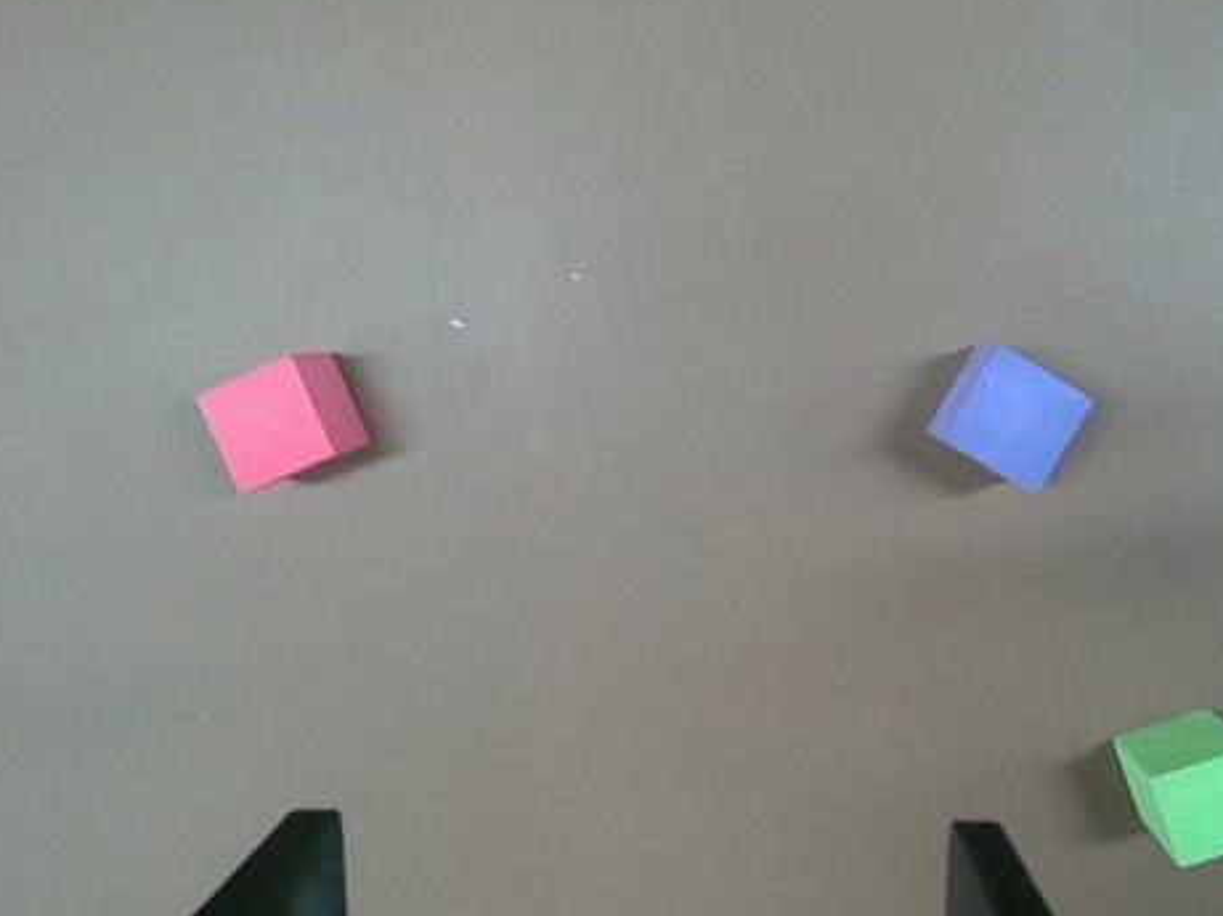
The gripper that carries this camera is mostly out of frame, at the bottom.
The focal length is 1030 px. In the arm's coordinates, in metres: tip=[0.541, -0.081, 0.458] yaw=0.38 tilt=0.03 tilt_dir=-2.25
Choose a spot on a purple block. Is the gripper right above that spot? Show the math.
Purple block: at (1012, 418)
Where the gripper would land: (714, 508)
Gap right in the picture ≈ 0.164 m
Gap up in the picture ≈ 0.054 m
Picture right, in the arm's axes = (cos(yaw), sin(yaw)) = (cos(0.38), sin(0.38)) = (0.929, 0.371)
Picture up, in the arm's axes = (-sin(yaw), cos(yaw)) = (-0.371, 0.929)
Move = gap right × picture right + gap up × picture up = 0.164 × (0.929, 0.371) + 0.054 × (-0.371, 0.929) = (0.132, 0.111) m
Target = tip + move = (0.541, -0.081) + (0.132, 0.111) = (0.673, 0.030) m
Distance to move = √(0.132² + 0.111²) = 0.172 m
Lined up (within 0.02 m)? 0.172 ≥ 0.02, so no
